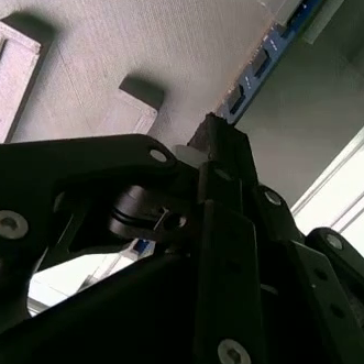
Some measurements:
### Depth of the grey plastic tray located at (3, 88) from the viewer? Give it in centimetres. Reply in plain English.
From where the picture was taken, the grey plastic tray located at (3, 88) is about 16.4cm away.

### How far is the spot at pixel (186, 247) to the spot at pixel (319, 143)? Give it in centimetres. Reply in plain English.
The spot at pixel (186, 247) and the spot at pixel (319, 143) sit about 10.2cm from each other.

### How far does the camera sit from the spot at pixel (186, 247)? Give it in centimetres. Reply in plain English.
The depth of the spot at pixel (186, 247) is 9.5cm.

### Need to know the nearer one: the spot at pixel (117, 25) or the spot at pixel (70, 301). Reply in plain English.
Checking the spot at pixel (117, 25) against the spot at pixel (70, 301), the one with less depth is the spot at pixel (70, 301).

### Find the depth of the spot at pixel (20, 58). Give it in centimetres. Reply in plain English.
In this image, the depth of the spot at pixel (20, 58) is roughly 15.7cm.

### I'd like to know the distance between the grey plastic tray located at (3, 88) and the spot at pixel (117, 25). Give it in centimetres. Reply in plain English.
A straight line from the grey plastic tray located at (3, 88) to the spot at pixel (117, 25) would be 4.9cm long.

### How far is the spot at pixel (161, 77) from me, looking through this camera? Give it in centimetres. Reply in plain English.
In camera coordinates, the spot at pixel (161, 77) has a depth of 16.7cm.

